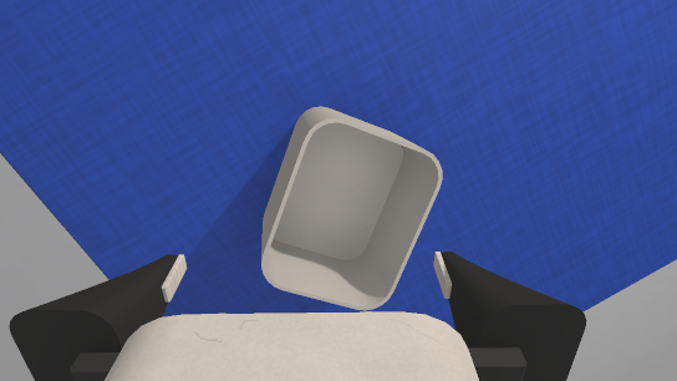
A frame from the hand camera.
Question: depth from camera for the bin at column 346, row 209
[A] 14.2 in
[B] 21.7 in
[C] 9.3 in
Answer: A

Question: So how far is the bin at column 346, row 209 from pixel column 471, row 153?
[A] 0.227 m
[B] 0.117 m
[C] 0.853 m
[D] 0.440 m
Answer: B

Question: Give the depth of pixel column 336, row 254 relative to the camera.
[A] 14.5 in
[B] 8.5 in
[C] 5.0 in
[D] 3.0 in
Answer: A

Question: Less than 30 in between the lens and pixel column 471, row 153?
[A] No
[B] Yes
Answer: B

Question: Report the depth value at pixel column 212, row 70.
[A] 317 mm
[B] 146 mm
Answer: A

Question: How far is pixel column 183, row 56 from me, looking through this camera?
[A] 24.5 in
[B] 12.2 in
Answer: B

